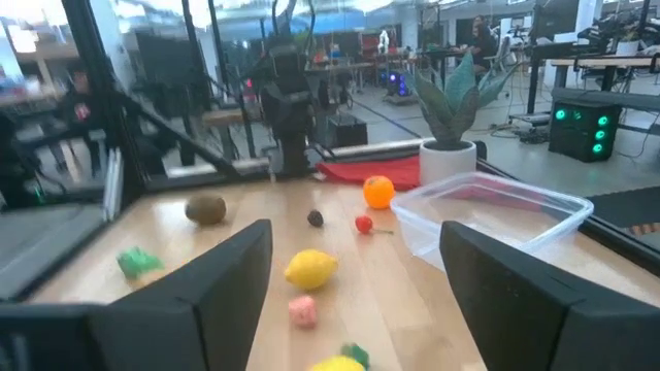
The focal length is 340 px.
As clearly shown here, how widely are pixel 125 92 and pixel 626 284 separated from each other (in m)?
0.840

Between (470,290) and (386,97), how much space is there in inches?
181.32

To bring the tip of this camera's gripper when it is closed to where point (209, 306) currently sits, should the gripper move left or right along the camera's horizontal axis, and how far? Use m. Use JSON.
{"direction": "left", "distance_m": 0.032}

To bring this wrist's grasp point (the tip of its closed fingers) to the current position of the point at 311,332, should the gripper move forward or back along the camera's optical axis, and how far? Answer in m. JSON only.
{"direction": "forward", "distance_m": 0.215}

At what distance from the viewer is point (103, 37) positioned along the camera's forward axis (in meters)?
0.646

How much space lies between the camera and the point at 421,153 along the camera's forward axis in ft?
2.020

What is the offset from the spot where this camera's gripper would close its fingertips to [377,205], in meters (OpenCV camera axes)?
(0.070, 0.019, 0.449)

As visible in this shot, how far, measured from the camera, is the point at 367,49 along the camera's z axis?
4116mm

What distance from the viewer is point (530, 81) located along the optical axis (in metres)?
3.658

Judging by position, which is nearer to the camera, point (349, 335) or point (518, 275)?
point (518, 275)

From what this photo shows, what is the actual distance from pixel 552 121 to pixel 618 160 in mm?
617

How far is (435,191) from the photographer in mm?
456

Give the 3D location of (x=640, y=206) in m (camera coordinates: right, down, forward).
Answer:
(1.928, 0.148, 2.057)

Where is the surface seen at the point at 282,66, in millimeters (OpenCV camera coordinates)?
(-81, -199, 574)

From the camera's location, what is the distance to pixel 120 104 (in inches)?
26.64

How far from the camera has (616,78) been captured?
3.140m

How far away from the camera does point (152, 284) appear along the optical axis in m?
0.063

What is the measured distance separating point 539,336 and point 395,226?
0.444m

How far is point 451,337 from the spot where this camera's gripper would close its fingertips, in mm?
248

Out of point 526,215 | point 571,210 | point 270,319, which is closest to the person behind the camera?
point 270,319

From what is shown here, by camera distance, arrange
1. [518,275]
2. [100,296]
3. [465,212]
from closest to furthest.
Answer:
[518,275] < [100,296] < [465,212]

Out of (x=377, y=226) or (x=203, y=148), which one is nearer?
(x=377, y=226)

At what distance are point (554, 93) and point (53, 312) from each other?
390.0 centimetres

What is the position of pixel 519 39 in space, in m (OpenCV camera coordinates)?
(2.140, -1.614, 3.749)

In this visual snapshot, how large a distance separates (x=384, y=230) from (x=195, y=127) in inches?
73.56

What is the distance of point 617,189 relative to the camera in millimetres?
2322

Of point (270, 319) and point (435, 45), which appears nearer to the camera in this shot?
point (270, 319)
